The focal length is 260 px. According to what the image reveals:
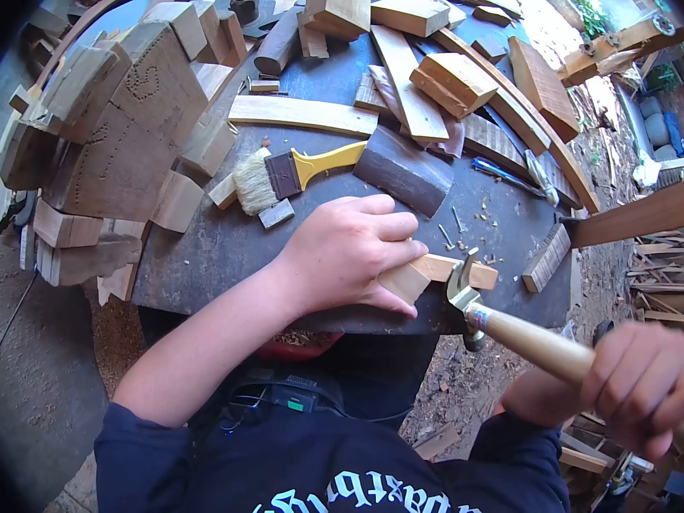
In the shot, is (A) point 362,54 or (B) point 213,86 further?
(A) point 362,54

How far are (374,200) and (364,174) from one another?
0.205 ft

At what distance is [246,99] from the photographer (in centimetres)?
24.1

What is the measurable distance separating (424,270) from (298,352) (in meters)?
0.346

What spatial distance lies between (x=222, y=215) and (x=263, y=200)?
0.163 feet

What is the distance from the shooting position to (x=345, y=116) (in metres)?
0.256

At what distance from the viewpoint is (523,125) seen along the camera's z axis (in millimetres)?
258

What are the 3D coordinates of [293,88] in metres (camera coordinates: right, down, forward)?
(-0.058, -0.195, 0.258)

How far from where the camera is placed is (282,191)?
243 millimetres

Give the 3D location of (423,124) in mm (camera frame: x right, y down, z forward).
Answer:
(80, -132, 230)

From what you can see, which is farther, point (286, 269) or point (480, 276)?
point (480, 276)

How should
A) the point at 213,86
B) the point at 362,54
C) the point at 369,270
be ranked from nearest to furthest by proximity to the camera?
the point at 369,270
the point at 213,86
the point at 362,54

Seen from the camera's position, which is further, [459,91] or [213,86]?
[213,86]

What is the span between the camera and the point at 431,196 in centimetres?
25.6

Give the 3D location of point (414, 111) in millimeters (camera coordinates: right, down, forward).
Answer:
(72, -149, 232)

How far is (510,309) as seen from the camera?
0.287m

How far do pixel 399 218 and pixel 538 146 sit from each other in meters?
0.253

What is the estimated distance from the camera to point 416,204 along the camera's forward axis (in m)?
0.266

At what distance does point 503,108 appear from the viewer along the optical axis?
264mm

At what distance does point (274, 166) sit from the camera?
226 millimetres

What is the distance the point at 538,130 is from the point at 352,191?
0.280 meters

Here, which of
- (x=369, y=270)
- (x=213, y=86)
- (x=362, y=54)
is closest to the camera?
(x=369, y=270)

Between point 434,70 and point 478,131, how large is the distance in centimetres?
9.9
